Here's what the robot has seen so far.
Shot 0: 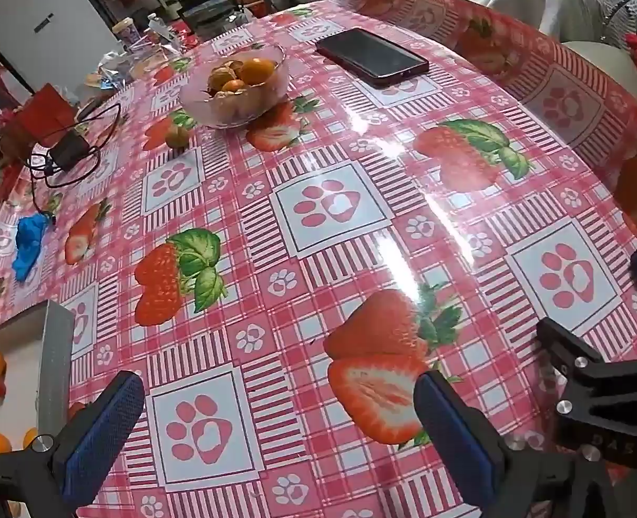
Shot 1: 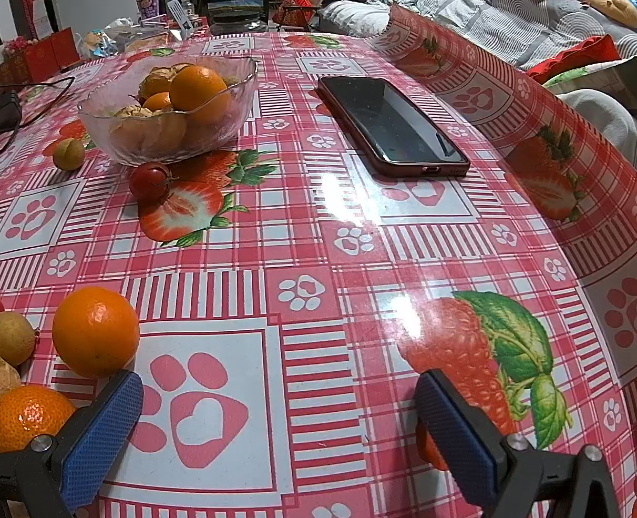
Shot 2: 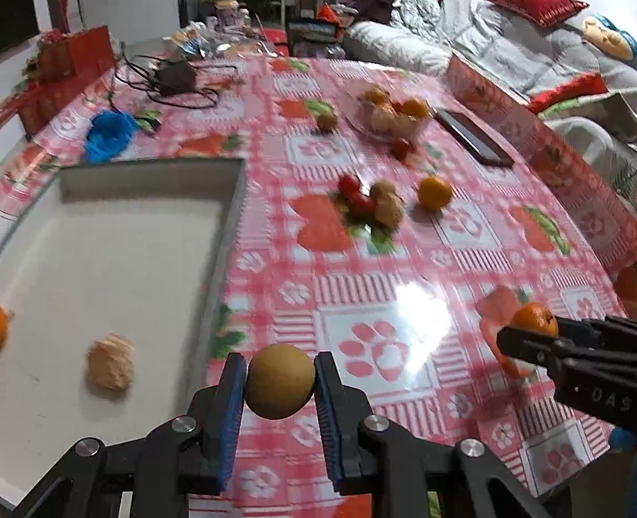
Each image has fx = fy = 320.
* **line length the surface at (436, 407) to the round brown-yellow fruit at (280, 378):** 12.5 centimetres
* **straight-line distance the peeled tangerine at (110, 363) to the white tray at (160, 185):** 18.1 centimetres
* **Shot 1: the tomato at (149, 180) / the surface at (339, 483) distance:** 16.4 centimetres
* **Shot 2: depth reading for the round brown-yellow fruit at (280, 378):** 9.7 centimetres
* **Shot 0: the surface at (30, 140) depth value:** 152.3 centimetres
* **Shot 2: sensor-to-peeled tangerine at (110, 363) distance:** 13.8 centimetres
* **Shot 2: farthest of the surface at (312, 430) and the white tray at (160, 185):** the white tray at (160, 185)
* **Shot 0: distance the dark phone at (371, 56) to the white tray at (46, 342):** 43.0 centimetres
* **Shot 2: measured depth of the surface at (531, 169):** 41.7 centimetres
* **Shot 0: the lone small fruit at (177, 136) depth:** 30.3 centimetres
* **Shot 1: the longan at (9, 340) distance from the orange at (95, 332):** 5.4 centimetres
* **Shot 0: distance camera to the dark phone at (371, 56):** 31.4 centimetres
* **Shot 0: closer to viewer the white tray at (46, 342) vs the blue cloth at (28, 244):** the white tray
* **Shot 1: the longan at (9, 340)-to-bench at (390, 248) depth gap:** 7.3 centimetres
